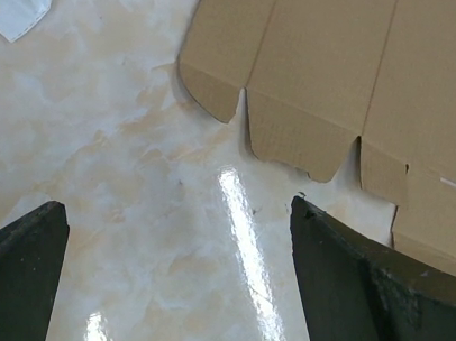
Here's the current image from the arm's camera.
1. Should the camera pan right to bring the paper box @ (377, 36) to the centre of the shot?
yes
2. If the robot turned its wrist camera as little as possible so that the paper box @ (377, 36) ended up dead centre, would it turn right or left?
right
